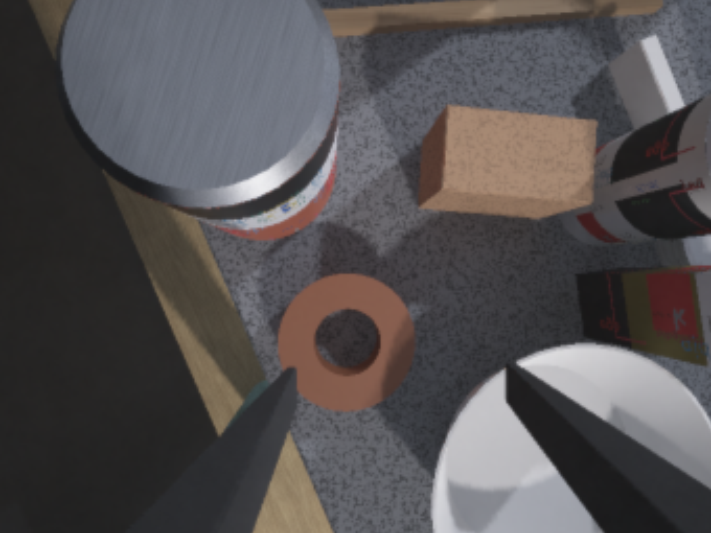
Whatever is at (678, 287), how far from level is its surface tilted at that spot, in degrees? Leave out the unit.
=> 90
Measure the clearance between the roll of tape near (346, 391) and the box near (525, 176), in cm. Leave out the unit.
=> 4.5
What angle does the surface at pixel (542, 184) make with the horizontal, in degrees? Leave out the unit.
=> 1
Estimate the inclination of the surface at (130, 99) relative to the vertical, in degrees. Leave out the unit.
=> 90
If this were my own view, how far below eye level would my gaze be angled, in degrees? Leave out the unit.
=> 86
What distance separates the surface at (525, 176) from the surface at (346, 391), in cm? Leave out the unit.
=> 12.7
